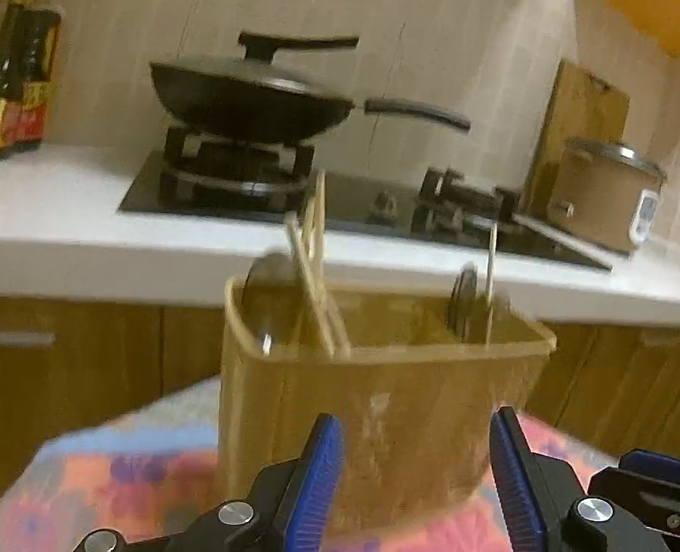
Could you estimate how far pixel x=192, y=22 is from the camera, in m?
0.784 m

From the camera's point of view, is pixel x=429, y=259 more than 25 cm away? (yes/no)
yes

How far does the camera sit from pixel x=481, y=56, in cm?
99.7 cm

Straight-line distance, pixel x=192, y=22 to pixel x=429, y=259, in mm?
690 mm

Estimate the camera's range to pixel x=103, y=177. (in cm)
54.9 cm

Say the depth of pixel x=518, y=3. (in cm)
95.9 cm

